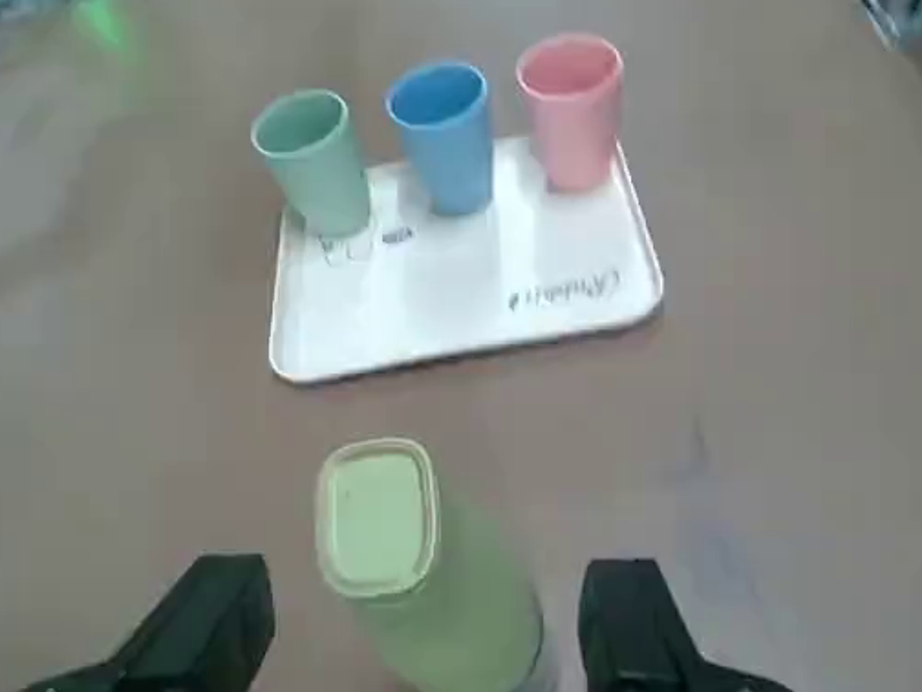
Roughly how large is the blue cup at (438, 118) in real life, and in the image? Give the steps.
Real span ≈ 11.9 cm
Opposite edges: (434, 65), (447, 214)
Span in the image = √((447 − 434)² + (214 − 65)²) = 150 px
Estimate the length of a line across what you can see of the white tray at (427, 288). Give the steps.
Real span ≈ 30.9 cm
Opposite edges: (275, 285), (642, 220)
Span in the image = √((642 − 275)² + (285 − 220)²) = 373 px
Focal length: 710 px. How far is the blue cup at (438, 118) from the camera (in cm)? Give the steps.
Distance from the camera = focal length × real span ÷ span in the image = 710 × 11.9 ÷ 150 = 56.3 cm
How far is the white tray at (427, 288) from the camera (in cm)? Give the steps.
Distance from the camera = focal length × real span ÷ span in the image = 710 × 30.9 ÷ 373 = 58.8 cm
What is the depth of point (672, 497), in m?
0.438
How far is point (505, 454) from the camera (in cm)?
47.6
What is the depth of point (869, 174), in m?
0.552
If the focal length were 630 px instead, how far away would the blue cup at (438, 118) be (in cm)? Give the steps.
Distance from the camera = focal length × real span ÷ span in the image = 630 × 11.9 ÷ 150 = 50.0 cm
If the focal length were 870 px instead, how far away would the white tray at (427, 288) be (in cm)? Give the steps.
Distance from the camera = focal length × real span ÷ span in the image = 870 × 30.9 ÷ 373 = 72.1 cm
